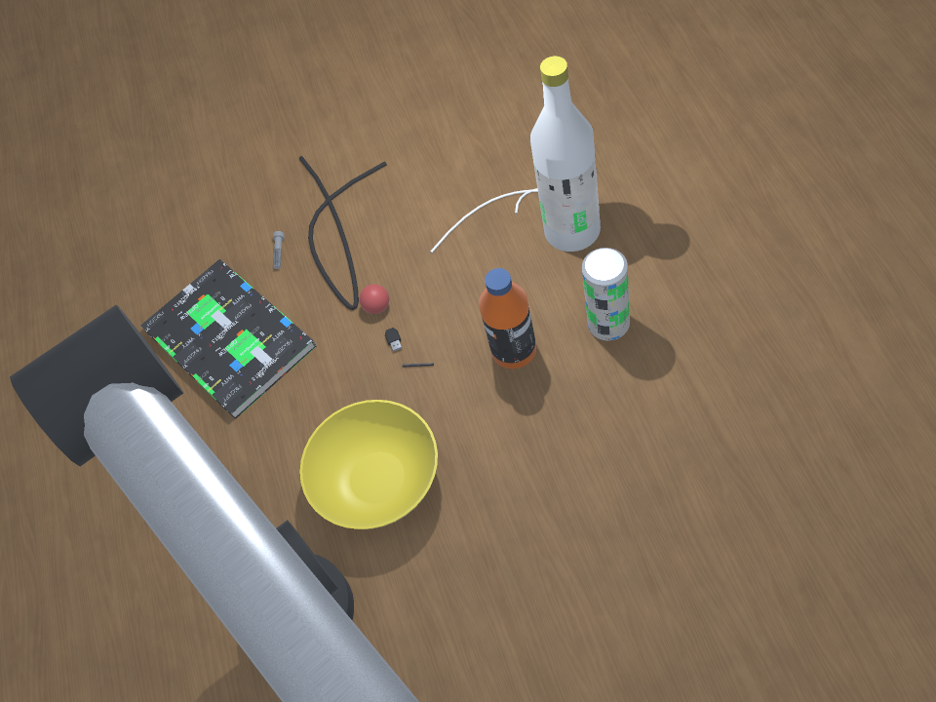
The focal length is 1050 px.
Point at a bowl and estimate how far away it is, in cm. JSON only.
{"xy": [369, 464], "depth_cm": 128.6}
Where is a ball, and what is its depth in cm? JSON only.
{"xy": [373, 298], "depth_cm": 137.0}
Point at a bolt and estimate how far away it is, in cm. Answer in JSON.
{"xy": [278, 248], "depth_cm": 146.8}
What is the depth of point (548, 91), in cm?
118.3
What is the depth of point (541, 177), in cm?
129.4
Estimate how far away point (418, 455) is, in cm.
127.0
